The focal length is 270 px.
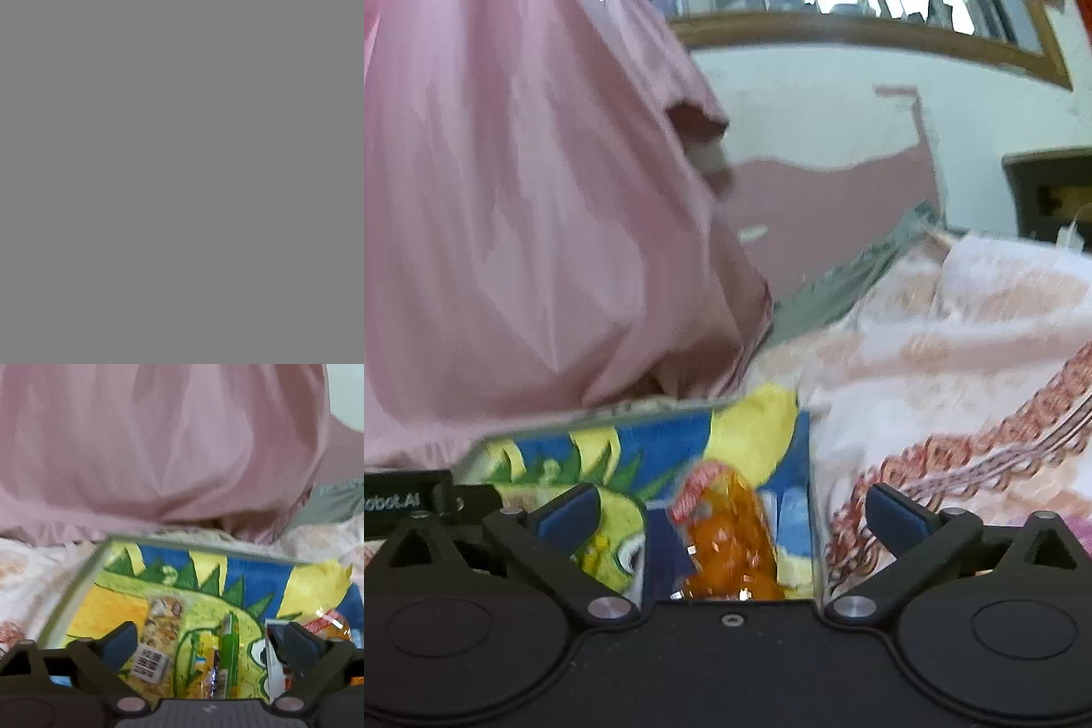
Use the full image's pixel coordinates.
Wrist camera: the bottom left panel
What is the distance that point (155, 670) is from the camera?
0.710ft

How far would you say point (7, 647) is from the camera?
0.21 m

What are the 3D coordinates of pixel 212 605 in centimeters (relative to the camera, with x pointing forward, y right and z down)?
(32.9, 3.7, 7.4)

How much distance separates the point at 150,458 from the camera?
1.505 feet

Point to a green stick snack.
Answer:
[229,650]

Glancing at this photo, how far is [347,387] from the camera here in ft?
1.65

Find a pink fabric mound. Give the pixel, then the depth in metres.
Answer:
[120,427], 0.425 metres

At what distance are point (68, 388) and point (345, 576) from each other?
1.745 ft

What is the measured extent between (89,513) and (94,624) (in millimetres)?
275

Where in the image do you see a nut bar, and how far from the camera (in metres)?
(159, 635), 0.249 metres

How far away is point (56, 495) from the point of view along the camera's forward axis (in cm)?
47.8

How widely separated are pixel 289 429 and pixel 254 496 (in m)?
0.13

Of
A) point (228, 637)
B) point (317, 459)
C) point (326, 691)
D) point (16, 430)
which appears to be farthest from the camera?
point (16, 430)

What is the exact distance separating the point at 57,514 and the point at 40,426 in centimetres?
17.1

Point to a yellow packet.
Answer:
[204, 668]

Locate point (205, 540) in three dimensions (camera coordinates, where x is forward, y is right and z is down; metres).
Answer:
(0.522, 0.045, -0.011)

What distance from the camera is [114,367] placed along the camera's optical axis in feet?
1.21

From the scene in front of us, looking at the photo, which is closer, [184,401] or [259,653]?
[259,653]

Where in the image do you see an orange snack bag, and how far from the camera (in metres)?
[332, 624], 0.245 metres

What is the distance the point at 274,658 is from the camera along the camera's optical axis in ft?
0.86

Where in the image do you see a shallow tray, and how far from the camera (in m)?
[77,588], 0.309 m

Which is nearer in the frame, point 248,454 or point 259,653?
point 259,653

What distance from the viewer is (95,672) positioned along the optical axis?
2.94 inches
